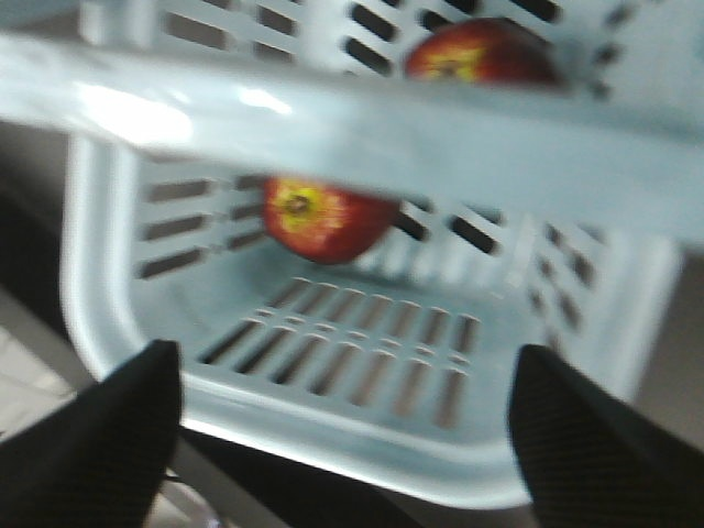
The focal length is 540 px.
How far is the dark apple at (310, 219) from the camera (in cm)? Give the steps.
Actual span: about 5.9 cm
Opposite edges: (264, 208), (380, 237)
Span in pixels = sqrt((380 - 264)^2 + (237 - 208)^2) = 120 px
Depth = focal length * actual span / span in pixels = 540 * 5.9 / 120 = 26.6 cm
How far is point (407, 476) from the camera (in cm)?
19.5
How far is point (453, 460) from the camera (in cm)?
19.5
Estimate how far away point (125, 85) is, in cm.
9.4
